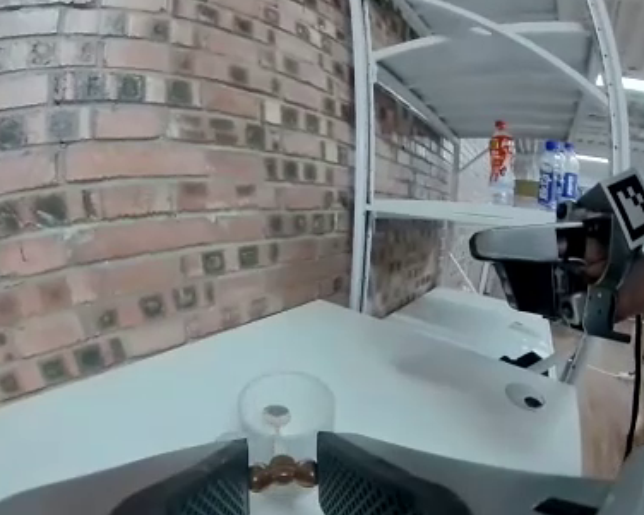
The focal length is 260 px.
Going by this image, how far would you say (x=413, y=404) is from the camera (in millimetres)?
316

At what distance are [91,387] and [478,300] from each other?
1.56 meters

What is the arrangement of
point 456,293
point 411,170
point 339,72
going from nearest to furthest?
1. point 339,72
2. point 411,170
3. point 456,293

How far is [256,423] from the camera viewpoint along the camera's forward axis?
6.28 inches

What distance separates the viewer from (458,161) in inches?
53.47

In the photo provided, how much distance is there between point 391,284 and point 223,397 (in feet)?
2.93

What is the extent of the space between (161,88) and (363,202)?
0.54m

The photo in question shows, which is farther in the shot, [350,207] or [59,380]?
[350,207]

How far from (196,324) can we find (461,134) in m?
1.48

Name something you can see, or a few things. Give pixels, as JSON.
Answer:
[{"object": "brown beads", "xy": [283, 473]}]

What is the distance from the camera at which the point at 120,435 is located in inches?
8.26

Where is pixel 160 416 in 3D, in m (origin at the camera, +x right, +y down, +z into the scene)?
(-0.209, 0.203, 0.254)

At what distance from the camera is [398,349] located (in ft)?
1.51

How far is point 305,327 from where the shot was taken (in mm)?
542

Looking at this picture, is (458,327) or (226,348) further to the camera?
(458,327)

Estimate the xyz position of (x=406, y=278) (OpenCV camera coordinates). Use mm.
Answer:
(398, 89, 1202)

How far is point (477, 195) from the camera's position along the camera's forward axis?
146.3 cm

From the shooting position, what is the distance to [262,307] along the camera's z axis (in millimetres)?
572
